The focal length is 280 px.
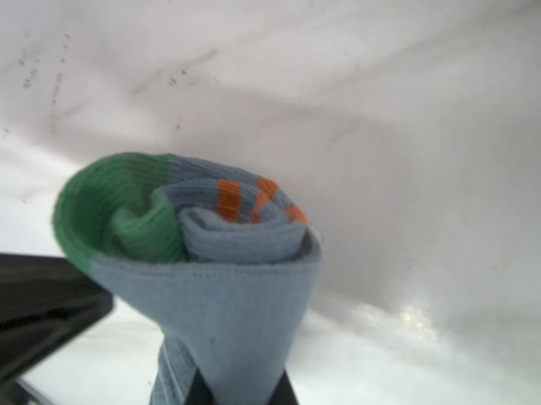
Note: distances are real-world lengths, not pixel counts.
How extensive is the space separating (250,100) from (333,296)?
0.269 ft

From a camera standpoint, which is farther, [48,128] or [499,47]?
[48,128]

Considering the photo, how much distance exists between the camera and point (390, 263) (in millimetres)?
112

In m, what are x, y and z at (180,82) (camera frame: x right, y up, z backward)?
(-0.039, 0.048, -0.115)

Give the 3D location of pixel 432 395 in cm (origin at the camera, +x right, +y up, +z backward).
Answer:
(6.2, -7.0, -11.9)

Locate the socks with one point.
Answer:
[214, 294]

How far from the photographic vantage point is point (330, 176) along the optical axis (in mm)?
109

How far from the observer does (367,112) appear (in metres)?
0.101

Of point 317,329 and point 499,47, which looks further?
point 317,329

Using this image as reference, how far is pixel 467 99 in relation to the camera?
0.311ft

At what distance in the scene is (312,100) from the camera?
104mm

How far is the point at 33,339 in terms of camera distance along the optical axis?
0.065 m

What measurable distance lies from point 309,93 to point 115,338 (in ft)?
0.543

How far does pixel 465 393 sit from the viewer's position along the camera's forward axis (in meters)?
0.116

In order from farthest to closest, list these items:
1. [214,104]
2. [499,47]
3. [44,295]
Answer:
[214,104]
[499,47]
[44,295]

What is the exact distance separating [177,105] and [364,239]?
0.093 metres

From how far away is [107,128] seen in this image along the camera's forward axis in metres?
0.129

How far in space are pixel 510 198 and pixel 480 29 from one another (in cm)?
4.9
